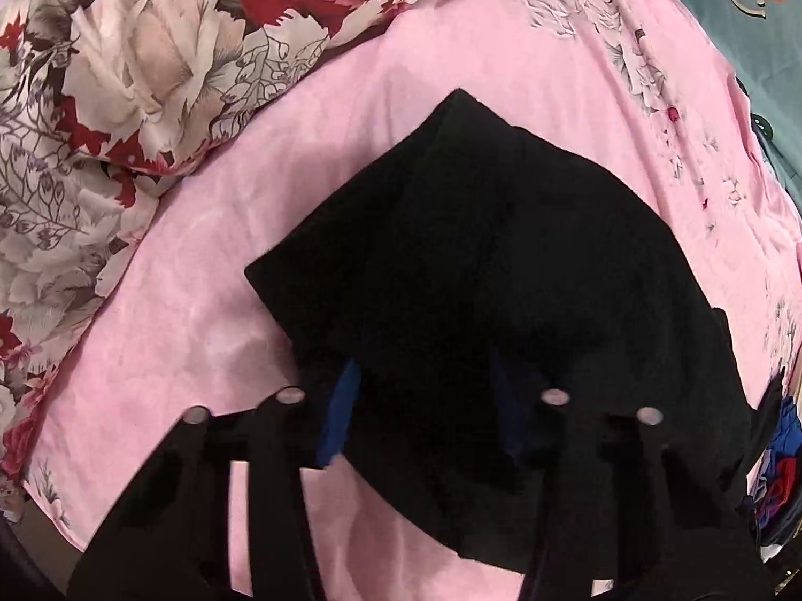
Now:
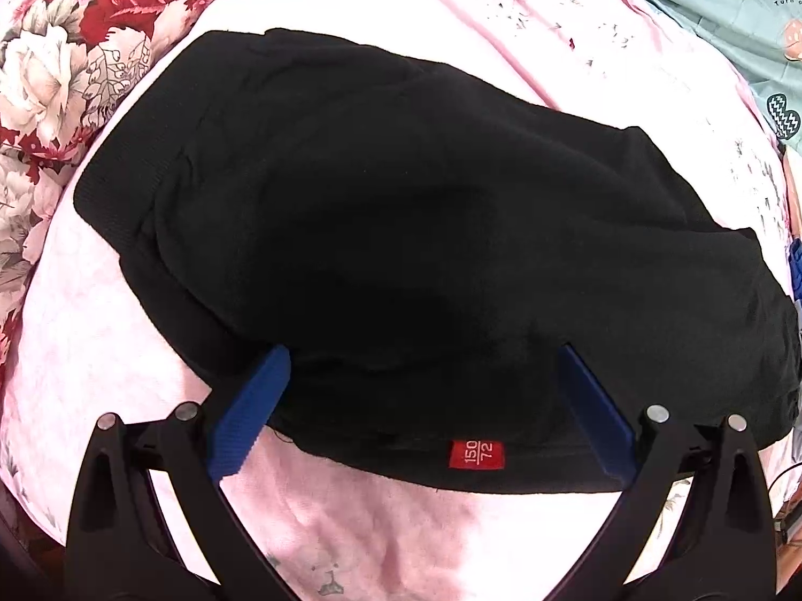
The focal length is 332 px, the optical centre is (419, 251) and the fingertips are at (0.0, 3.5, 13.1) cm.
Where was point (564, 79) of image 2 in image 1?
[692, 249]
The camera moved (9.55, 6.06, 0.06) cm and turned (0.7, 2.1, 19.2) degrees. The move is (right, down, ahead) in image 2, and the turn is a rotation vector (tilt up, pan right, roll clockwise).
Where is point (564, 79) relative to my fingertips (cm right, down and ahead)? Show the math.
In image 1: (692, 249)
Lens distortion: too large to triangulate
Estimated depth ~ 21.7 cm
Right of the camera ~ 11.3 cm
Down from the camera ~ -13.5 cm
Offset = (right, down, depth) - fingertips = (11.3, -13.5, 21.7) - (0.0, 3.5, 13.1) = (11.3, -17.0, 8.6) cm
Would closing now pinch that exact spot? no
